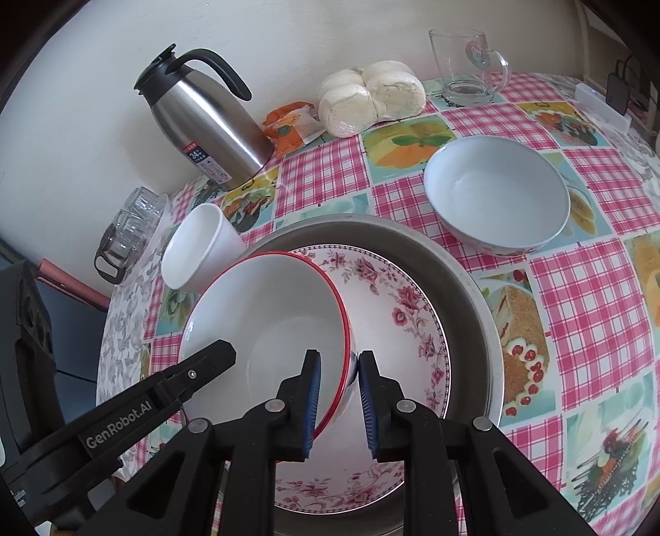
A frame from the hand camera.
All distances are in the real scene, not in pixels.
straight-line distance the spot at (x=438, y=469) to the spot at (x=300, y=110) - 0.456 meters
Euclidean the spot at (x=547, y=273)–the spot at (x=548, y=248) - 0.025 meters
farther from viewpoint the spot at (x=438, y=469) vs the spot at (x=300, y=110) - the spot at (x=300, y=110)
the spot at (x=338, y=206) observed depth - 0.267 meters
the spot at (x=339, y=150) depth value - 0.303 meters
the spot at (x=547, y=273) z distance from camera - 0.152 meters
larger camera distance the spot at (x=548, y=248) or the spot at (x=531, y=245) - the spot at (x=548, y=248)
